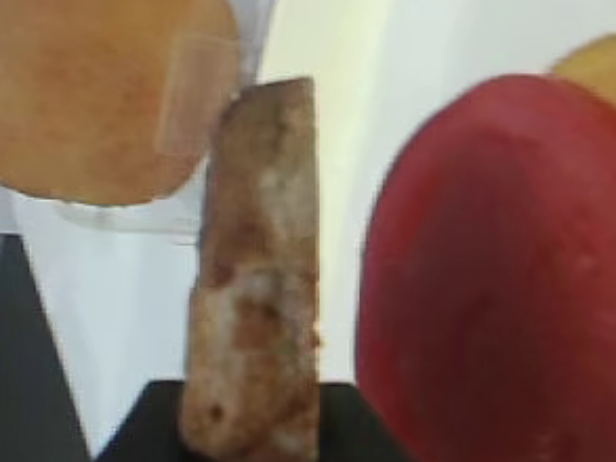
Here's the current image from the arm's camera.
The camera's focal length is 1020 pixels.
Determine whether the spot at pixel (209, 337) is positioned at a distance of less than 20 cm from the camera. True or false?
true
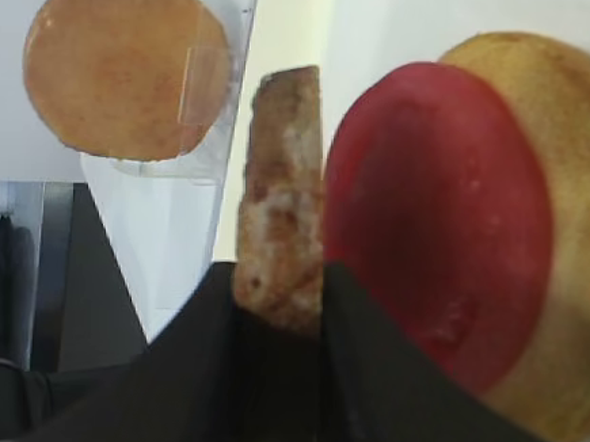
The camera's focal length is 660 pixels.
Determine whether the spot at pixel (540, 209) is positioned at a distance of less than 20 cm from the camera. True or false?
true
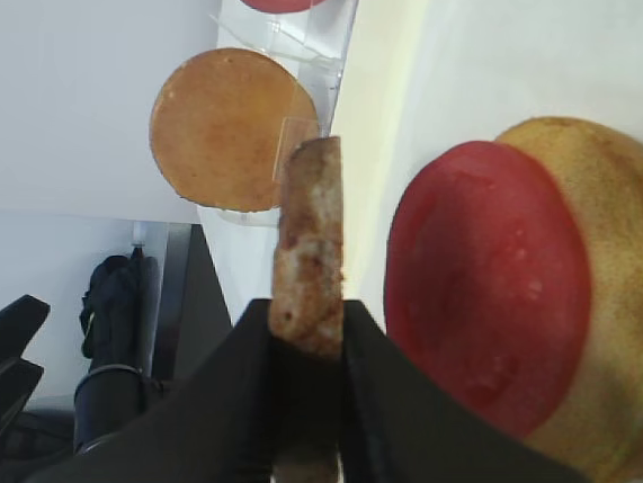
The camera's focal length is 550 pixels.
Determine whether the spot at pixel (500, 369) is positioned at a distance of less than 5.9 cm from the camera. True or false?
false
